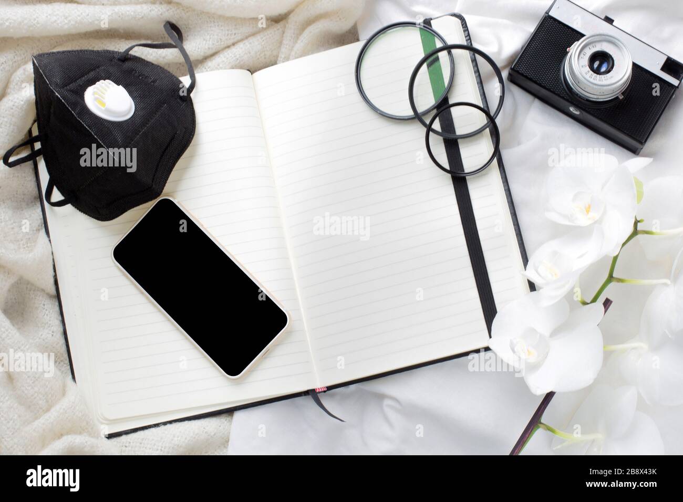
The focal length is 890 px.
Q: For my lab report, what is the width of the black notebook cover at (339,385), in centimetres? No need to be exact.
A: 36
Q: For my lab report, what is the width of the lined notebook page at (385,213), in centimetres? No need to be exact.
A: 17
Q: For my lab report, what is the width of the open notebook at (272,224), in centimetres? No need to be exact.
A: 35
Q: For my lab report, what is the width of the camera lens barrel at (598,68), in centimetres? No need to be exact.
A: 5
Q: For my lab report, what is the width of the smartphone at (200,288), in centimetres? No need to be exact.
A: 7
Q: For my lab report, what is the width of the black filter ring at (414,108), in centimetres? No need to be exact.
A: 8
